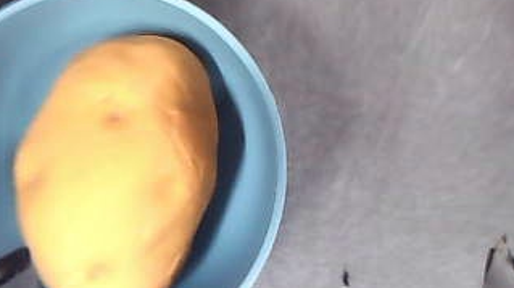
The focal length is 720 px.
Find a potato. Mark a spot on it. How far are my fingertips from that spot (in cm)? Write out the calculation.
Where the fingertips would meet: pixel (260, 267), depth ≈ 13.4 cm
Potato: pixel (113, 171), depth ≈ 21.9 cm
Forward = object depth - fingertip depth = 21.9 - 13.4 = 8.5 cm
Right of the fingertips ≈ -4.4 cm
Down from the fingertips ≈ -1.3 cm
Straight-line distance = sqrt(forward^2 + right^2 + down^2) = sqrt(8.5^2 + (-4.4)^2 + (-1.3)^2) = 9.7 cm
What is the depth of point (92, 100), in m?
0.228
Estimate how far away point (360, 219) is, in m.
0.265
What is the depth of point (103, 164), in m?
0.220
